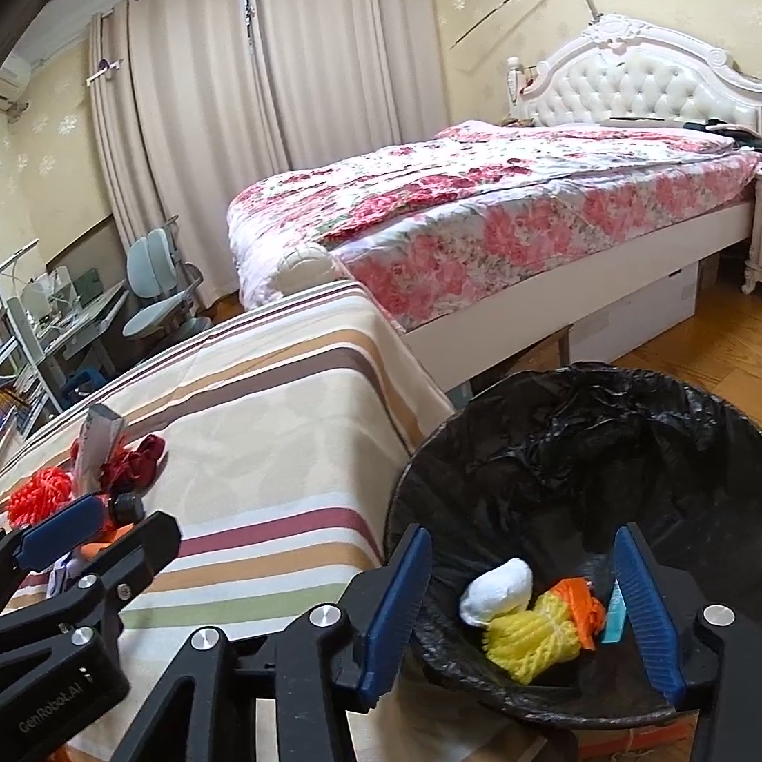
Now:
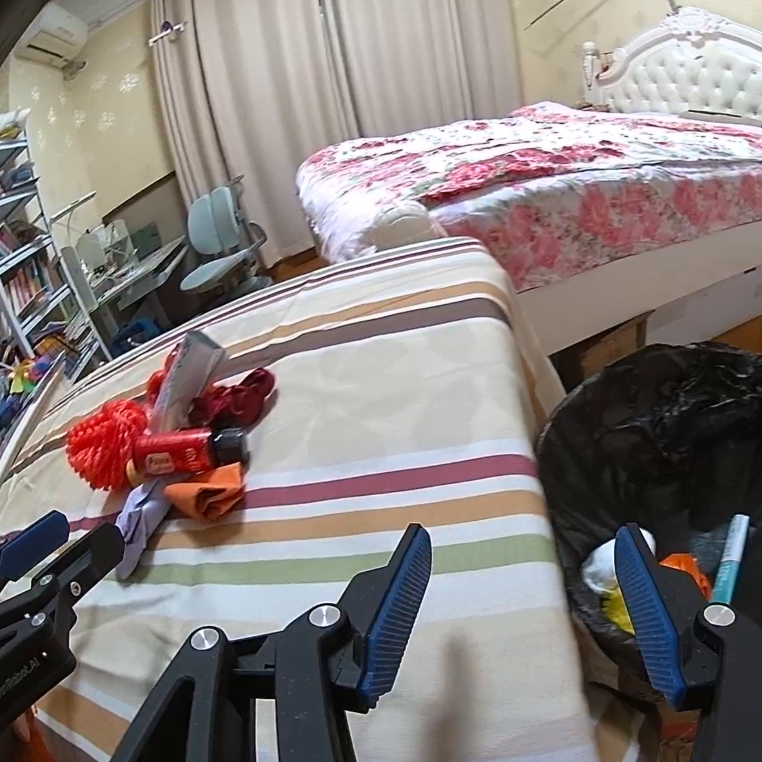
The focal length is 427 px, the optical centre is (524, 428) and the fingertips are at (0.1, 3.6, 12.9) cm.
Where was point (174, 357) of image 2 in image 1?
[83, 428]
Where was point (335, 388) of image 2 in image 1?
[210, 450]
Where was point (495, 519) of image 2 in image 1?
[309, 570]
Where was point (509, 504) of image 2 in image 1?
[321, 556]
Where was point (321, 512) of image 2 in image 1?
[190, 565]
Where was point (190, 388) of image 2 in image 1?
[97, 456]
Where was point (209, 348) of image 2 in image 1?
[108, 419]
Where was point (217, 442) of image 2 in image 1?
[116, 506]
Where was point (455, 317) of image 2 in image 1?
[317, 370]
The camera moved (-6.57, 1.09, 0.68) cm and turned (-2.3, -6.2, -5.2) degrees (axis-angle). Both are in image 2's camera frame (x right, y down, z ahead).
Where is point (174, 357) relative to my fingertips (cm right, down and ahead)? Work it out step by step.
Match in image 1: (83, 428)
Lens distortion: too large to triangulate
Estimated depth: about 20.0 cm
Right of the camera: about -22.2 cm
Down from the camera: about -4.5 cm
From the fingertips = (right, down, depth) - fingertips = (-22.2, -4.5, 20.0) - (0.1, 3.6, 12.9) = (-22.3, -8.1, 7.1) cm
Between the fingers? no
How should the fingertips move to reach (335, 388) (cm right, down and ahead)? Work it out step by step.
Match in image 1: (210, 450)
Lens distortion: too large to triangulate
Estimated depth: about 23.1 cm
Right of the camera: about -11.1 cm
Down from the camera: about -2.3 cm
From the fingertips = (right, down, depth) - fingertips = (-11.1, -2.3, 23.1) - (0.1, 3.6, 12.9) = (-11.2, -5.9, 10.2) cm
Between the fingers? no
